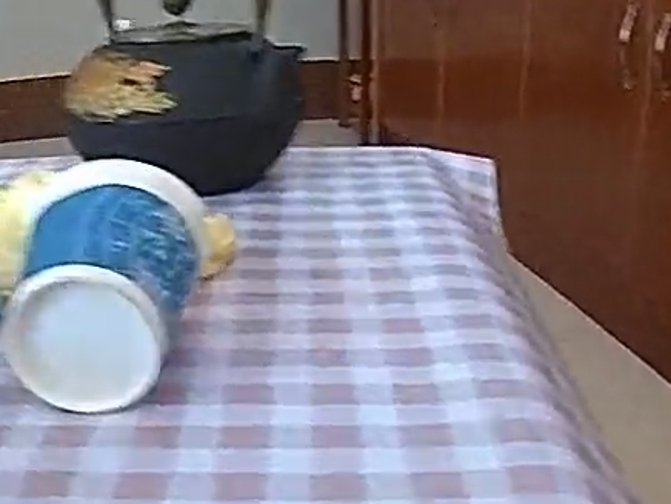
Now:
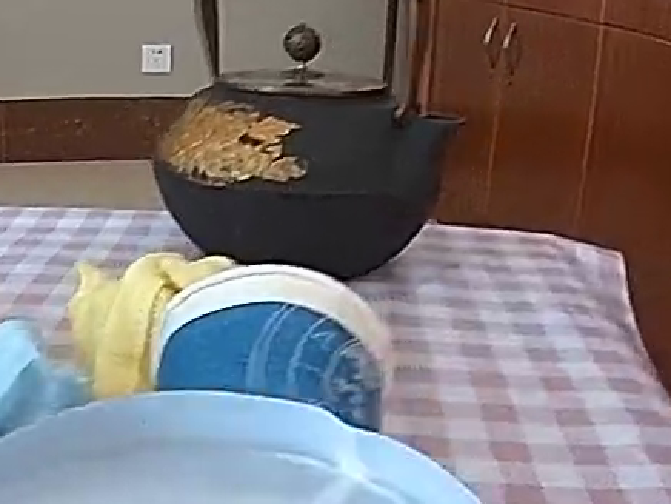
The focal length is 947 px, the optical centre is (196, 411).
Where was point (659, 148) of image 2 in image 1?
[588, 80]
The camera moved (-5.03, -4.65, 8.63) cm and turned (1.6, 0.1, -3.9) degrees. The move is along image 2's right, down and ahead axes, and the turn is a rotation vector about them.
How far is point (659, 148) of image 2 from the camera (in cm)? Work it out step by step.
In image 1: (588, 80)
Lens distortion: too large to triangulate
Depth by eye ~ 126.7 cm
